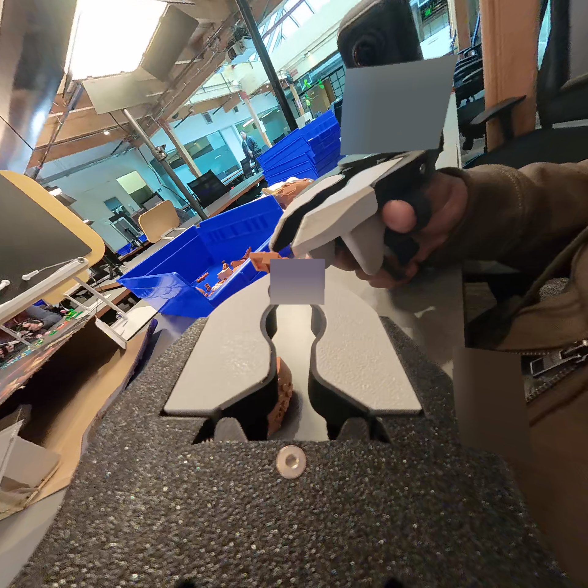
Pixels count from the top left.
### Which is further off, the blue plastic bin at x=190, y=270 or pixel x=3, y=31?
Pixel x=3, y=31.

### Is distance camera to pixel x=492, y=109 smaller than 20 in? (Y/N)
N.

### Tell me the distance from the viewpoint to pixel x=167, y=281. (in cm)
About 33.4 cm from the camera.

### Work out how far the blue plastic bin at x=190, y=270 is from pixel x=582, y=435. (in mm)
The distance is about 615 mm.

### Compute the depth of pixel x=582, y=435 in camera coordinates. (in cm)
Somewhere near 11.2 cm.

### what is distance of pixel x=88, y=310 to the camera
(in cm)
Somewhere near 159.4 cm.

